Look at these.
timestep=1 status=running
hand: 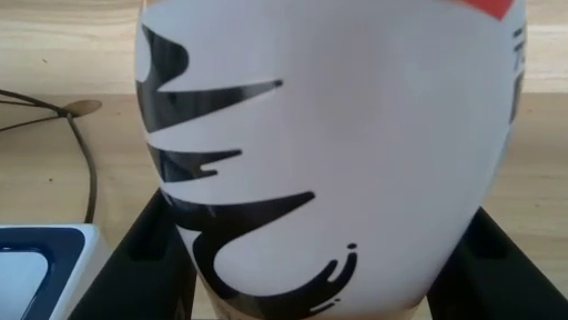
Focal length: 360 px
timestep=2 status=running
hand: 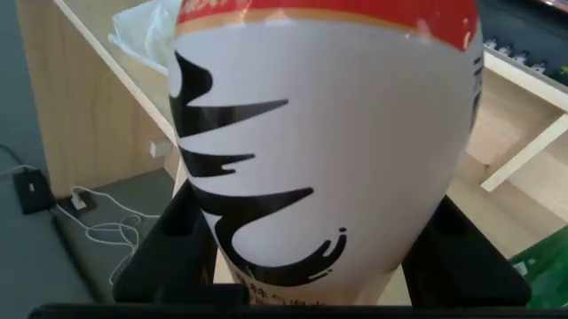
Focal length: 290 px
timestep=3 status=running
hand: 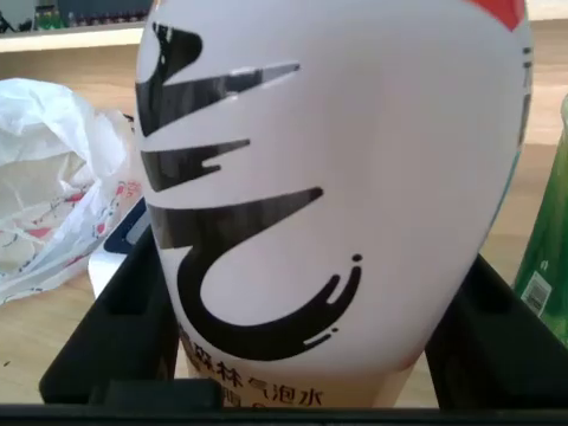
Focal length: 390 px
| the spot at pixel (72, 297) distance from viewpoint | 329 mm |
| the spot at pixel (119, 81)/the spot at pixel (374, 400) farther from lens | the spot at pixel (119, 81) |
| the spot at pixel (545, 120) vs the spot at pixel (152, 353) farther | the spot at pixel (545, 120) |
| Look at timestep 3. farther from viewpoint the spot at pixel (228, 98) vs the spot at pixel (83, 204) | the spot at pixel (83, 204) |
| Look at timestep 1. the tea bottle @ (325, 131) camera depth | 59 mm |
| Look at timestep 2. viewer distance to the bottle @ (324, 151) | 59 mm |
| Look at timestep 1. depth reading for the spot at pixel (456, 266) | 83 mm |
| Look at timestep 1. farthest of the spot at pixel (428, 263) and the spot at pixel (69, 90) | the spot at pixel (69, 90) |
